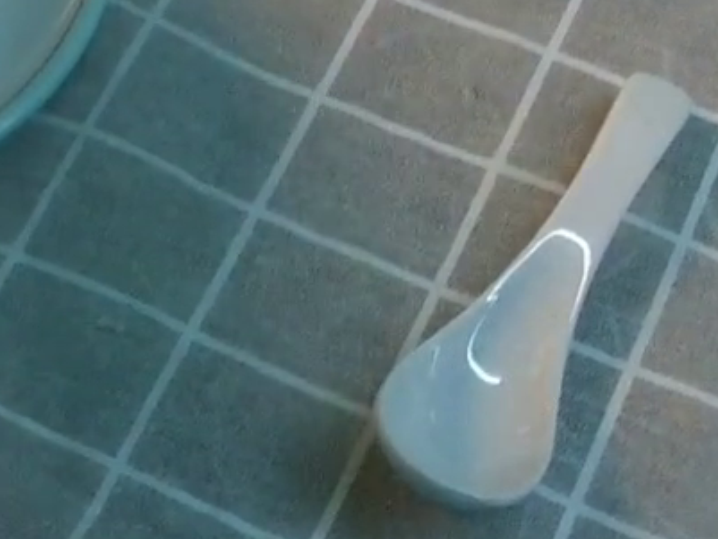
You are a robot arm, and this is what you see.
**depth of the surface at (401, 310)
Answer in metres. Use a full sentence.**
From the lens, the surface at (401, 310) is about 0.400 m away.

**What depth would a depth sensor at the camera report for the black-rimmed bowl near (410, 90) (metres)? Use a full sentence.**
I can't find the black-rimmed bowl in this picture.

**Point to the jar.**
I can't tell, because I don't see any jar.

**Find the spoon. Give the pixel, then the depth in metres.**
(504, 362), 0.380 m

